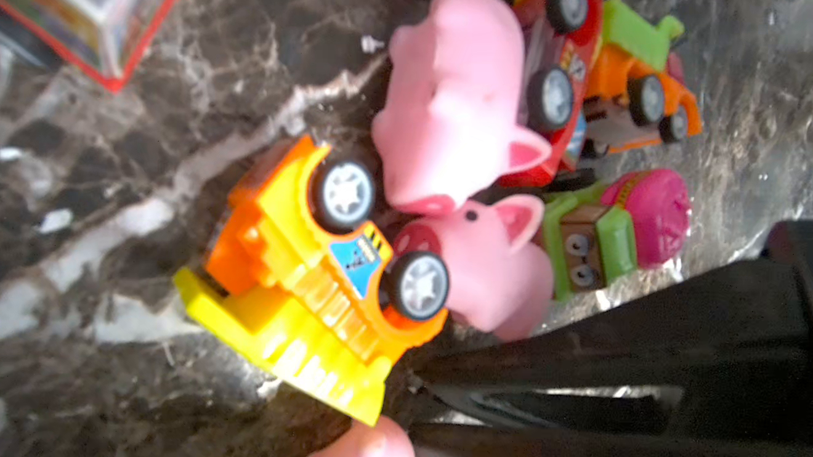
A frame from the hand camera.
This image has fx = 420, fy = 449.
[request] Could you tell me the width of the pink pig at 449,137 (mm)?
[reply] 32
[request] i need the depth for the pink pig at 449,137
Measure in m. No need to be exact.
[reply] 0.08
